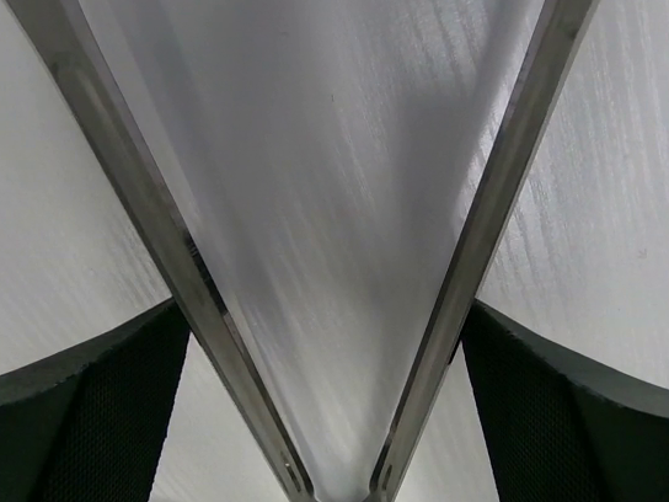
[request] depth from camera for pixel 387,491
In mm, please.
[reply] Estimated at 189 mm.
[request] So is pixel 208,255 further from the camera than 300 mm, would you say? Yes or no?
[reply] No
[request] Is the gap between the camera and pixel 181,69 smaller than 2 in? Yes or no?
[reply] No
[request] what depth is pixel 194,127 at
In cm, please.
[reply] Maybe 12.5 cm.
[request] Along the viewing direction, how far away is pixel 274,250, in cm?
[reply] Somewhere near 14.1 cm.
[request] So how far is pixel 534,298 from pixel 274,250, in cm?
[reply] ~8.1 cm
